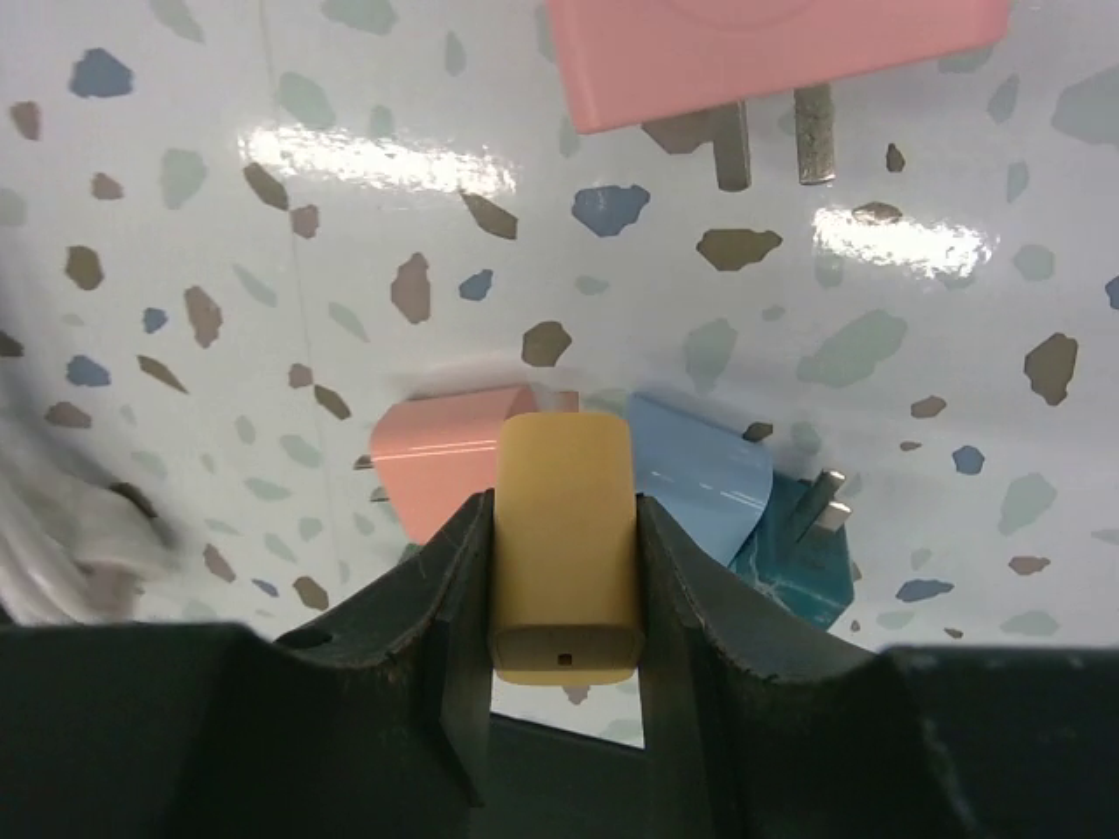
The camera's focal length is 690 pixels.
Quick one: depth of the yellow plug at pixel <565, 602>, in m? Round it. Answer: 0.12
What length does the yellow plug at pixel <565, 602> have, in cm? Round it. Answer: 5
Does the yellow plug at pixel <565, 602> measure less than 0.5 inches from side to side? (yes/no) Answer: no
